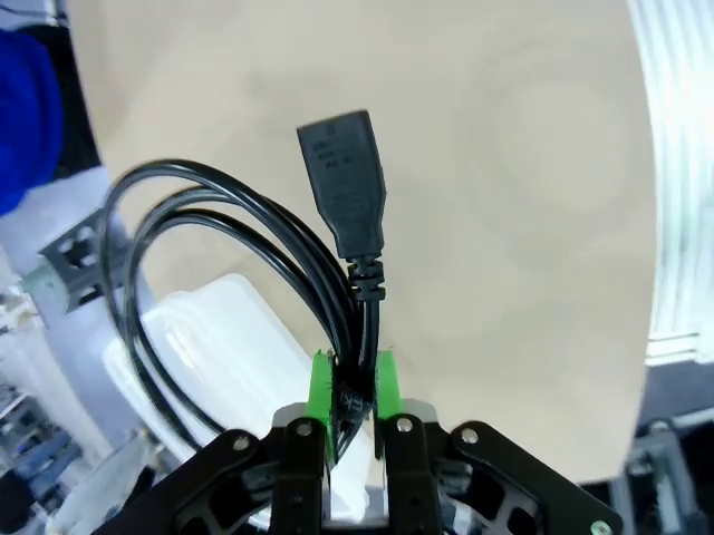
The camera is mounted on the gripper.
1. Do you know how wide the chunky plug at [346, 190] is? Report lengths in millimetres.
Roughly 23 millimetres.
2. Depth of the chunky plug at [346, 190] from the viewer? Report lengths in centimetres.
Roughly 12.5 centimetres.
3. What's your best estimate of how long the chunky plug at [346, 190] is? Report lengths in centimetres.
Roughly 4.6 centimetres.
